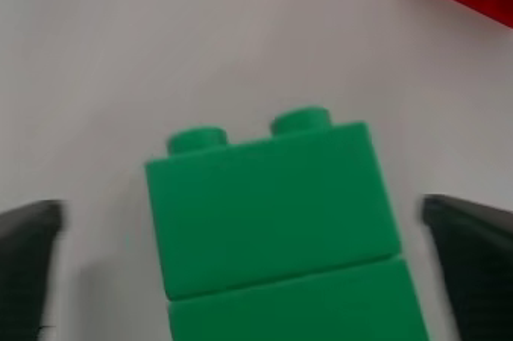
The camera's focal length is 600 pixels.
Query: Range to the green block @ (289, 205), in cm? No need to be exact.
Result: 9 cm or so.
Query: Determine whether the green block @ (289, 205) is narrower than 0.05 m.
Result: Yep
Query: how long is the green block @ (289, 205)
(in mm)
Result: Roughly 34 mm.
